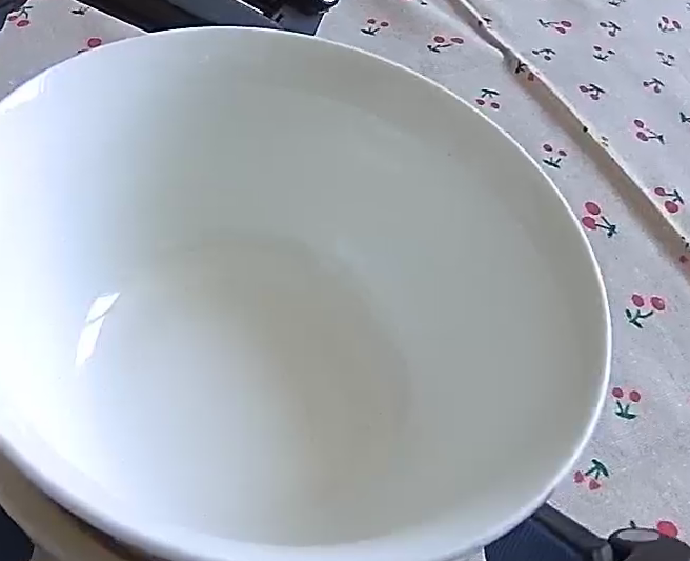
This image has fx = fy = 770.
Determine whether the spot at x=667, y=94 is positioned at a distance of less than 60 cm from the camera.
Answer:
yes
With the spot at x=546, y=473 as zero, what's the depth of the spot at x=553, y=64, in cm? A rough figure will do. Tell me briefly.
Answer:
Around 25 cm deeper.
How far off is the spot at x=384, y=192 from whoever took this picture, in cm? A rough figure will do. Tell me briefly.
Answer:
15 cm or so.
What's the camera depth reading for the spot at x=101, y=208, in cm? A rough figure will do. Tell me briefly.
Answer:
About 14 cm from the camera.
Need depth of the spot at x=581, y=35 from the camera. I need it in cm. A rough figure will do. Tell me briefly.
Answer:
Somewhere near 37 cm.
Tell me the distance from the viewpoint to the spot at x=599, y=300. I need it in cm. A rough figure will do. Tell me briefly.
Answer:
It's about 12 cm away.
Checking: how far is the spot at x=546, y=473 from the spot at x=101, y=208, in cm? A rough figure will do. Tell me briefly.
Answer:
Looks like 9 cm.
